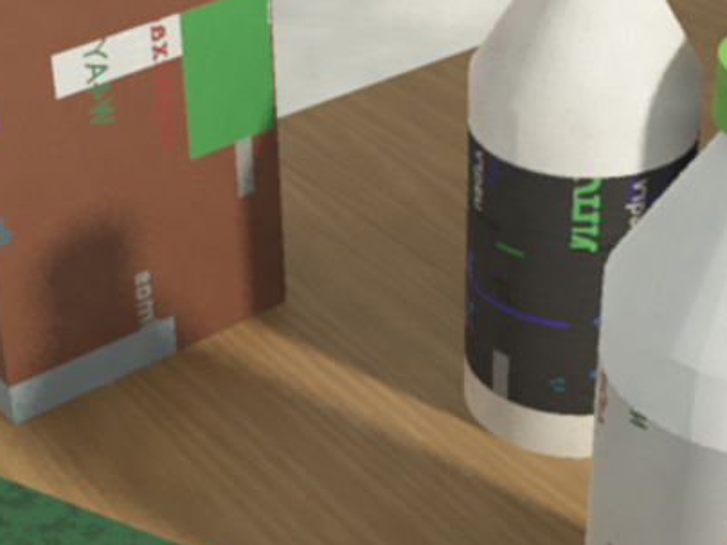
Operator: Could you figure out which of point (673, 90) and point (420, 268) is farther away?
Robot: Point (420, 268) is farther.
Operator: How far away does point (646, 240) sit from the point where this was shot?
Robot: I'd estimate 34.1 cm.
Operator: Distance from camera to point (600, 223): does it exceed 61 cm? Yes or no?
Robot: no
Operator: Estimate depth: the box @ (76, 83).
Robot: I'd say 46.6 cm.
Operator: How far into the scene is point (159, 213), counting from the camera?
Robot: Estimated at 50.5 cm.
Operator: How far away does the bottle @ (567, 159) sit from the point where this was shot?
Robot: About 43.7 cm.
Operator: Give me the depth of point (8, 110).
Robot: I'd say 45.5 cm.
